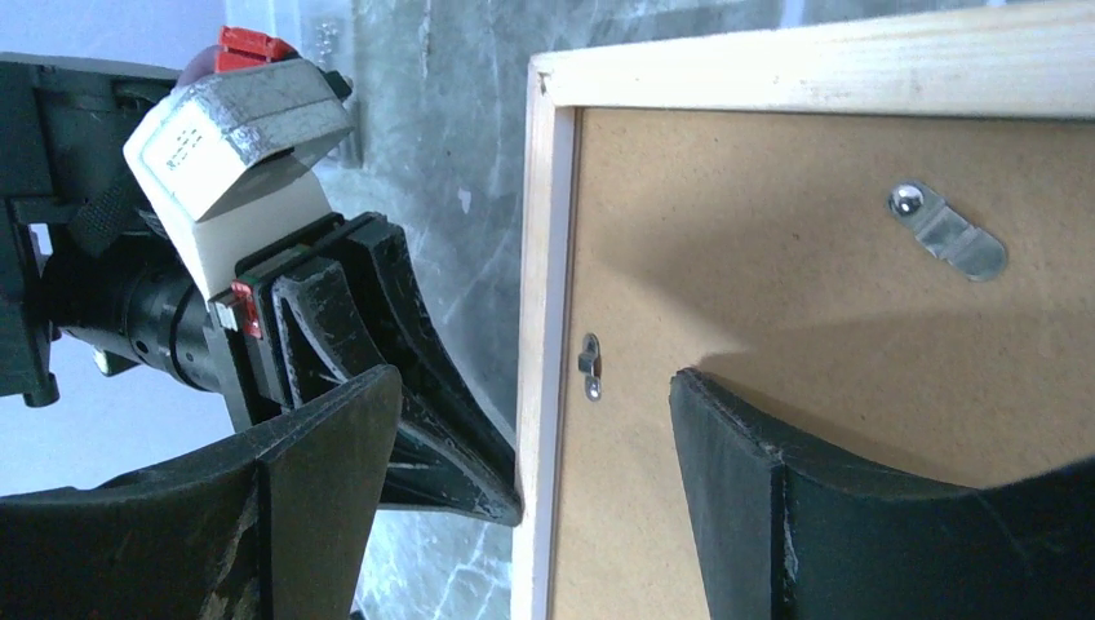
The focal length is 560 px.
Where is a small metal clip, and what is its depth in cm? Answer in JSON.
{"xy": [960, 244], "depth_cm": 9.5}
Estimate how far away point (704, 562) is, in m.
0.12
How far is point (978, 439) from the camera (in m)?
0.10
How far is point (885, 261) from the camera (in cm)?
10.7
